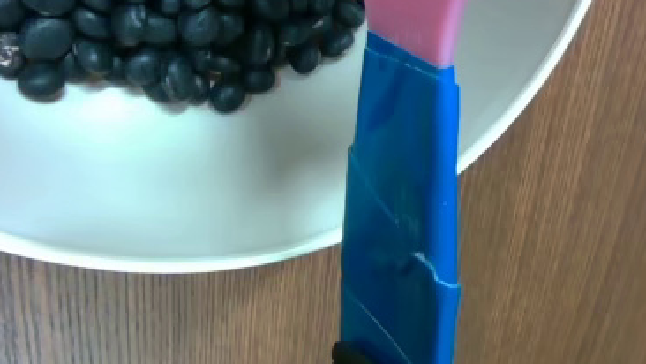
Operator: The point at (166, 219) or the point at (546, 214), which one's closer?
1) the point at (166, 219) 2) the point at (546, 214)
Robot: 1
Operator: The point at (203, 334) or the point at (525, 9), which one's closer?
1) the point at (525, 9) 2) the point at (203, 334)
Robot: 1
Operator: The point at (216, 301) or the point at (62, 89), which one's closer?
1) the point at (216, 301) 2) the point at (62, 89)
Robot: 2
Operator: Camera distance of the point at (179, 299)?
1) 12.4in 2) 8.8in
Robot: 2
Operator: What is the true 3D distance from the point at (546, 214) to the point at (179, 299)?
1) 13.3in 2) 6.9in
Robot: 2
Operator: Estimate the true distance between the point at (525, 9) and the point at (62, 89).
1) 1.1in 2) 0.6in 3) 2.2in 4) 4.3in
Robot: 4
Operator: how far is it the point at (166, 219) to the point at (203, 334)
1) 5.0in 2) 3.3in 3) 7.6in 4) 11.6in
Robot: 1
